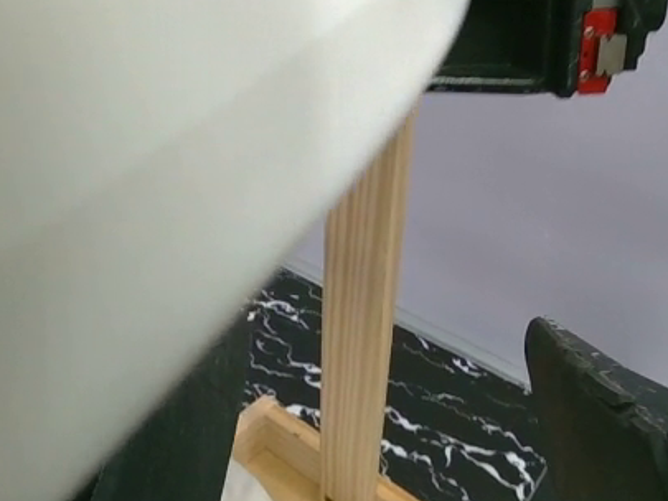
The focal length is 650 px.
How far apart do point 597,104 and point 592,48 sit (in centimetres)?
45.2

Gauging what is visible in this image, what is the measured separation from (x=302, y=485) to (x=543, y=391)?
1.508 feet

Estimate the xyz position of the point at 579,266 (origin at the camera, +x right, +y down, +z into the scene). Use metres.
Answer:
(0.250, 0.016, 0.633)

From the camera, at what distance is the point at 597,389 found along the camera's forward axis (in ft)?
0.323

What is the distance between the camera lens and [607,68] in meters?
0.147

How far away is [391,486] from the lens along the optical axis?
508 millimetres

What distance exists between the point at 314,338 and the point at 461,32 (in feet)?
1.945

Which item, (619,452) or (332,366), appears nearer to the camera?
(619,452)

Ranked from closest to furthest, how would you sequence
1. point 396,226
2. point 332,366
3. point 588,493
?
1. point 588,493
2. point 396,226
3. point 332,366

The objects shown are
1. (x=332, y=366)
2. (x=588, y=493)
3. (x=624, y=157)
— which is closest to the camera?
(x=588, y=493)

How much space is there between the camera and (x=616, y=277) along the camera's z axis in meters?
0.616

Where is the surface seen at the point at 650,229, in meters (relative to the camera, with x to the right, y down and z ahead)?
(0.296, -0.019, 0.575)

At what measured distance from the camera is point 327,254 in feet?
1.285

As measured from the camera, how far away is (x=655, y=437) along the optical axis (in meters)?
0.078

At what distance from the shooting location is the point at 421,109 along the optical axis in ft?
2.167

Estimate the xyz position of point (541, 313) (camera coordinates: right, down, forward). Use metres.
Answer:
(0.227, 0.069, 0.683)

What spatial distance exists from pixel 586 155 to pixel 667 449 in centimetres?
55.4

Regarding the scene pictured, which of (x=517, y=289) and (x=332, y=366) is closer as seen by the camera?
(x=332, y=366)

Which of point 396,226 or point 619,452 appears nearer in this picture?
point 619,452

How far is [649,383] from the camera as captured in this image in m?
0.101

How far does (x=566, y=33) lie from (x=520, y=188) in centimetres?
50.7

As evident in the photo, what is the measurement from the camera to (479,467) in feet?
1.928

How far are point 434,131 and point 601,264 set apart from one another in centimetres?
21.7
